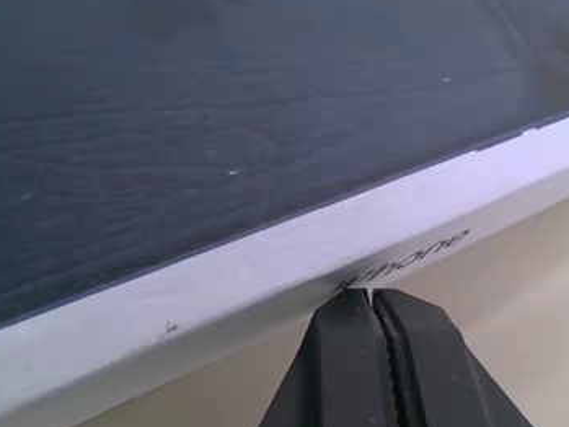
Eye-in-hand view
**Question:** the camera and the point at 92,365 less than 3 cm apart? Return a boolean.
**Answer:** False

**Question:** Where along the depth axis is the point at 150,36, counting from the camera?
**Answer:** 9.4 cm

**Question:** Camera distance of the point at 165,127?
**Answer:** 8.8 cm

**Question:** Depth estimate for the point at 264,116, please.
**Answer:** 9.3 cm

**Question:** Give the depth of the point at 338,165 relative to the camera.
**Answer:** 9.3 cm

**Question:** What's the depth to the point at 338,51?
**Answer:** 10.3 cm

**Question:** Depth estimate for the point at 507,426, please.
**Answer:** 6.6 cm

